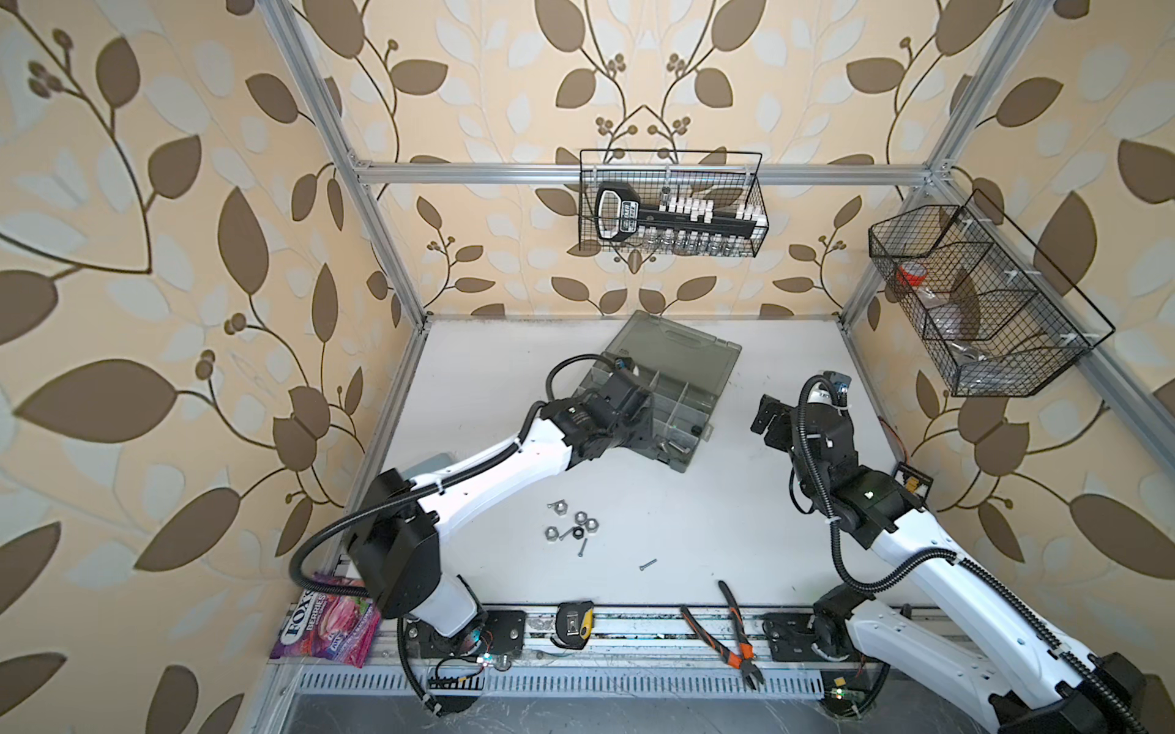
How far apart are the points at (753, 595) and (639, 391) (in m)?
0.463
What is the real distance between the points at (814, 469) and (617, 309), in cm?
79.7
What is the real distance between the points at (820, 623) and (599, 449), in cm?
43.3
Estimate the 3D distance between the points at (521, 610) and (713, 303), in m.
0.860
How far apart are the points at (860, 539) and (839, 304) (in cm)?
85.9
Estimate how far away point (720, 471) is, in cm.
93.9
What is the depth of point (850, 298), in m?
1.206
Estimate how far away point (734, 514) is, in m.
0.890
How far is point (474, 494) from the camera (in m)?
0.466
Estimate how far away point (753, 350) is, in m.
1.156
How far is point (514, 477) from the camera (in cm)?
49.7
